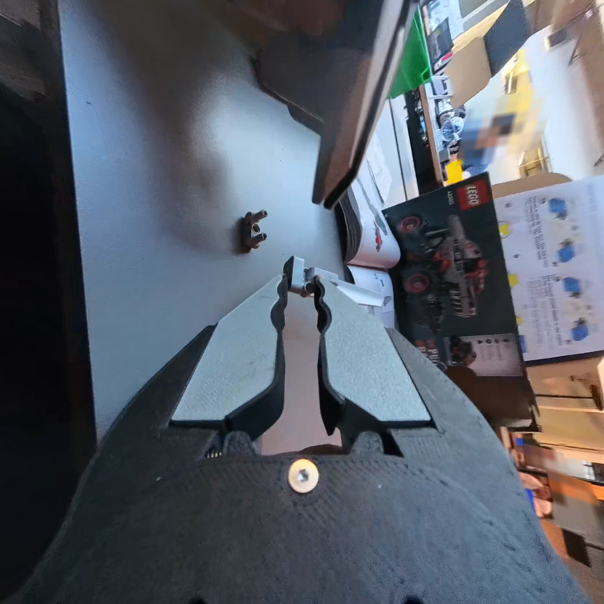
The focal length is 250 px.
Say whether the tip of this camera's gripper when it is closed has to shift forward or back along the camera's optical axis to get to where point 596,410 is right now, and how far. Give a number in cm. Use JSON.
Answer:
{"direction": "forward", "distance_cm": 377.6}

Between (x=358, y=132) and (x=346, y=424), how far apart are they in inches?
5.19

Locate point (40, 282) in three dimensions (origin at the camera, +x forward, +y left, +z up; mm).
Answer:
(88, 91, 7)

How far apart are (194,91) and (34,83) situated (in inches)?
3.21

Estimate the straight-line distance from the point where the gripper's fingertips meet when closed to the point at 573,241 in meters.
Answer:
0.53

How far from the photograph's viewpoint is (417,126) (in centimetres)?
183.0

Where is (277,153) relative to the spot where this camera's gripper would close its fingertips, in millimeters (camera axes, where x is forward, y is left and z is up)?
(58, 20, 110)

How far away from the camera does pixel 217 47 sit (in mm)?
174

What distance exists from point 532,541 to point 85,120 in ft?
0.61

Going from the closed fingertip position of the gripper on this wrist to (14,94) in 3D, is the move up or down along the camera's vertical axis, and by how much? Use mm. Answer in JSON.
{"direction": "up", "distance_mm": 60}

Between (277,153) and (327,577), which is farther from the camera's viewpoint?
(277,153)

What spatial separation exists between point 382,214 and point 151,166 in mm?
310

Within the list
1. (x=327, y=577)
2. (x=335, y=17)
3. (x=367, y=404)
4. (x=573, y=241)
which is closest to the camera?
(x=327, y=577)

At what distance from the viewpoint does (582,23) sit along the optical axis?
14.899 ft

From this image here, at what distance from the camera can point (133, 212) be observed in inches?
4.53

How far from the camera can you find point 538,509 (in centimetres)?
308.5

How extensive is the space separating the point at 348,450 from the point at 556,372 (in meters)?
0.46

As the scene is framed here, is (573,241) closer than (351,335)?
No

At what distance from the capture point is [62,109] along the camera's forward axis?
10.1cm

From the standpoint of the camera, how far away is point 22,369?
82mm

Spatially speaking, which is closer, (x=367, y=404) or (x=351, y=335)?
(x=367, y=404)

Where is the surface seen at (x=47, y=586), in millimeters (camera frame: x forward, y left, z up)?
(40, 40, -45)

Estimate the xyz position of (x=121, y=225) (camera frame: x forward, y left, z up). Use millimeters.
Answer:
(111, 79, 34)

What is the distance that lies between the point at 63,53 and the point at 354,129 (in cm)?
12.5

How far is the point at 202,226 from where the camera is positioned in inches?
5.62

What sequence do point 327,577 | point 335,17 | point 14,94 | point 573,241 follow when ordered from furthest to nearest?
point 573,241, point 335,17, point 14,94, point 327,577

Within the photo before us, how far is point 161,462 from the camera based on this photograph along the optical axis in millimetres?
55
